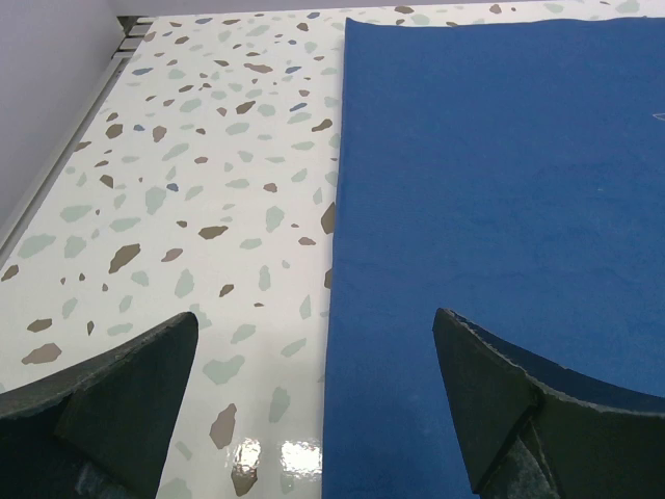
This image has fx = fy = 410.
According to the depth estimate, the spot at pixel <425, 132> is thirty centimetres from the camera.
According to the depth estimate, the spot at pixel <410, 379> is twenty centimetres from the camera.
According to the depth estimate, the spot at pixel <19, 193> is thirty-three centimetres from the camera.
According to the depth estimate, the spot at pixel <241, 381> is twenty-one centimetres from the camera.
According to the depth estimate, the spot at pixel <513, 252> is twenty-four centimetres from the camera.
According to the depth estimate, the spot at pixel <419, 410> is nineteen centimetres from the camera.
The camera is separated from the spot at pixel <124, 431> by ten centimetres.
